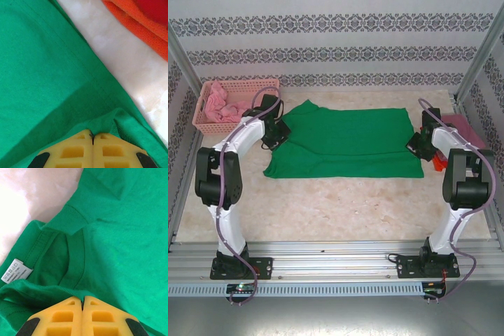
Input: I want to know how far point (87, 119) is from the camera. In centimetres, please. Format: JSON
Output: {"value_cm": 13}
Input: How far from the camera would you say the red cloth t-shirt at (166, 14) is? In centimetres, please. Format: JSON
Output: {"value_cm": 6}
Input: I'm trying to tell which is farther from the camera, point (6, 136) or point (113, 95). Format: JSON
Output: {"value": "point (6, 136)"}
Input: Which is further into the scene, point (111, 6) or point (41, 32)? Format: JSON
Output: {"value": "point (41, 32)"}
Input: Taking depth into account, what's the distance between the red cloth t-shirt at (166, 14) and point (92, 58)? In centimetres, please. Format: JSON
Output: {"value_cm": 6}
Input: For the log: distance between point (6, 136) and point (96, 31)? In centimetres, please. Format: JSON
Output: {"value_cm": 15}
